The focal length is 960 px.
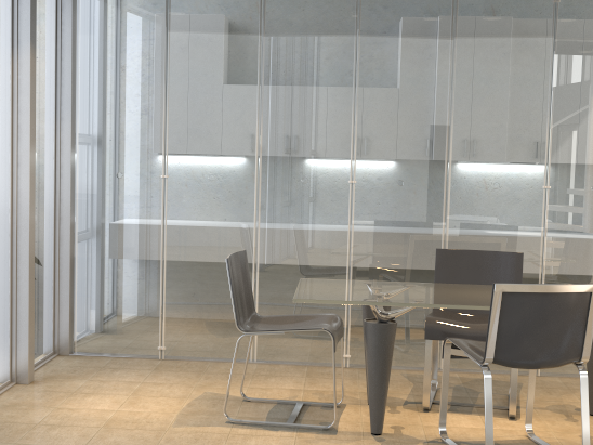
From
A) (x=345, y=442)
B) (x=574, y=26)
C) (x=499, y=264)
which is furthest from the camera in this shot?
(x=574, y=26)

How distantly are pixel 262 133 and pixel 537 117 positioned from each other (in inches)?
74.7

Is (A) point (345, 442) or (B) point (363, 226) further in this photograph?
(B) point (363, 226)

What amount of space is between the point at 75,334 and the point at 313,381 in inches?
72.6

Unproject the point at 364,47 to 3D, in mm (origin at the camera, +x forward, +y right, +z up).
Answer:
(6687, 466, 1212)

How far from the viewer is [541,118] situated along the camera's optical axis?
21.9ft

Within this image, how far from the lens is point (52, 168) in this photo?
6786 millimetres

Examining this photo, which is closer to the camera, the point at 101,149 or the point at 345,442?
the point at 345,442

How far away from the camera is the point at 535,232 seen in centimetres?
671

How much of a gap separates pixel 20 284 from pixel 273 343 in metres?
1.88

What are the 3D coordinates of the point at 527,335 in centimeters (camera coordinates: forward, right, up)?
(459, 109, -53)

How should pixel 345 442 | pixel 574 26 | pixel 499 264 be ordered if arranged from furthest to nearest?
pixel 574 26 > pixel 499 264 > pixel 345 442

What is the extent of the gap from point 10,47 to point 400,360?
339 centimetres

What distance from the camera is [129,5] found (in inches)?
266

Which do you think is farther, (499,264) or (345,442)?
(499,264)

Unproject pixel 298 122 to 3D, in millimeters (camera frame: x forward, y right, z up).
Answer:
(6773, 10, 700)

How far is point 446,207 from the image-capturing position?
6.78m

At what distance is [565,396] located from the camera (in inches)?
245

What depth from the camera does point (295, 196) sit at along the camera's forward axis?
681 centimetres

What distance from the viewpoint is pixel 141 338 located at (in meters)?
6.90

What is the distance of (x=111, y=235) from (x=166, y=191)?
518 millimetres

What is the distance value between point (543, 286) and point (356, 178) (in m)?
2.41

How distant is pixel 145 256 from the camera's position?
22.5 ft
